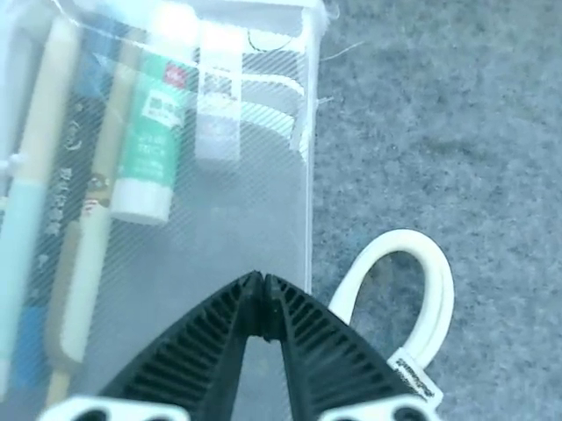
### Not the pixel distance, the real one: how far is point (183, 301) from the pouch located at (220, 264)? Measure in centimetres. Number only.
1.7

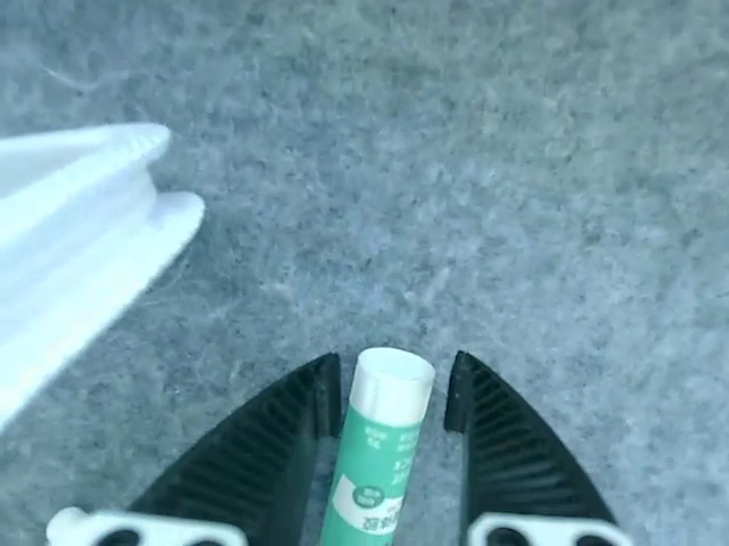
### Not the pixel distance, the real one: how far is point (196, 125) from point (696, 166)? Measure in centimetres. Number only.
12.1

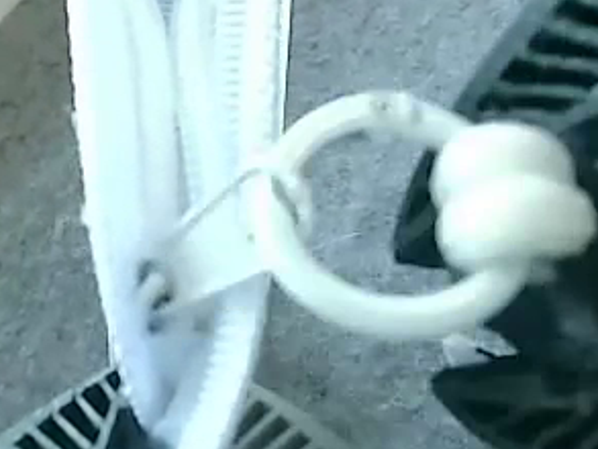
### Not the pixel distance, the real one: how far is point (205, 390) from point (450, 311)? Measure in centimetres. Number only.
3.1

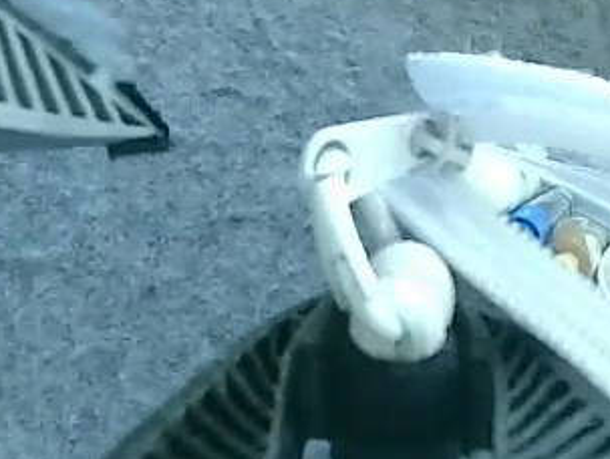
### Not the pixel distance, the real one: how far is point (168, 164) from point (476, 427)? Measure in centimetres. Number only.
20.2

